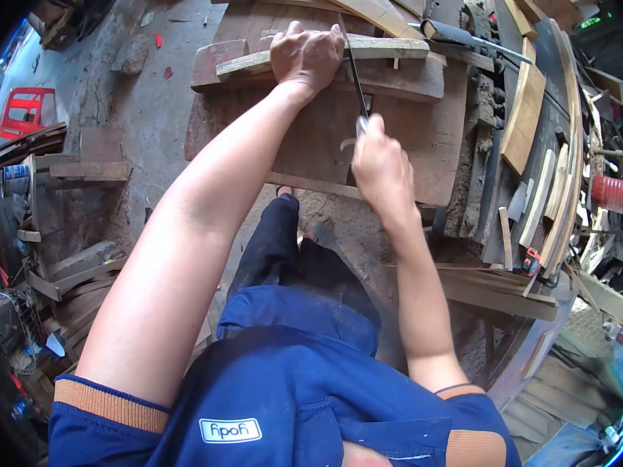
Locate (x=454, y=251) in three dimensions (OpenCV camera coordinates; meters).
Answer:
(0.850, 0.109, 1.249)

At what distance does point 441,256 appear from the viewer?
1.304 metres

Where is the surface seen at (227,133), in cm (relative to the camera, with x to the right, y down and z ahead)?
(-7.9, -9.2, 19.8)

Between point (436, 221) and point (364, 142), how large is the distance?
0.403 metres

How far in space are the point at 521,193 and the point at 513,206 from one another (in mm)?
41

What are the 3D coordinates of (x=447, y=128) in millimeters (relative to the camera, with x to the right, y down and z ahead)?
(232, -184, 337)

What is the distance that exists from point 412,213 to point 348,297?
0.765 ft

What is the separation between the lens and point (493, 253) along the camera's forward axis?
0.453m

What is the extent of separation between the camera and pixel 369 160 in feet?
0.840

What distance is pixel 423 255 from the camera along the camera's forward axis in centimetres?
25.7

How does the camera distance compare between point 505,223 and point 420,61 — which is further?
point 505,223

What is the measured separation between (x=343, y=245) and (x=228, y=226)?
1.090 metres

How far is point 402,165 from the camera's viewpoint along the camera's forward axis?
0.258 meters

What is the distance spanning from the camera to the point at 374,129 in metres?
0.261

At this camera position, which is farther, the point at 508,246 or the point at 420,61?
the point at 508,246

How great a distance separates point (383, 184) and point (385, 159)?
0.095 ft

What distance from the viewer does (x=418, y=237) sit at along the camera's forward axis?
255 mm

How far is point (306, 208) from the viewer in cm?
120.4

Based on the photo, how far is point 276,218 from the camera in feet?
2.298

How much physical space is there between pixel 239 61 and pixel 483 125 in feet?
1.769
